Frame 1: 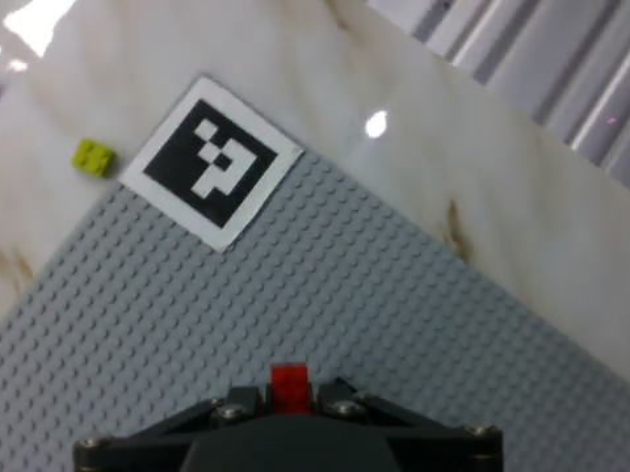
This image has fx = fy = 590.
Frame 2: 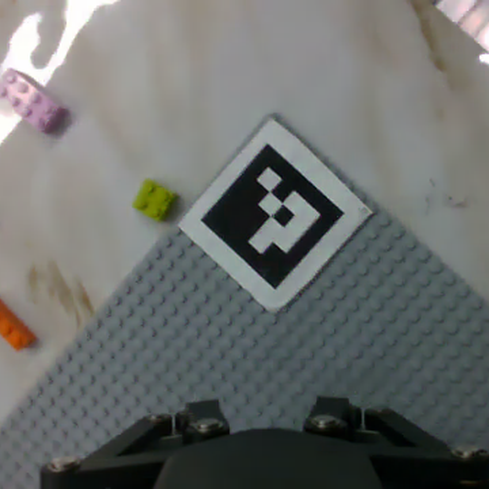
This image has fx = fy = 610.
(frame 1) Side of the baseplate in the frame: left.
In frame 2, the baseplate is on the right.
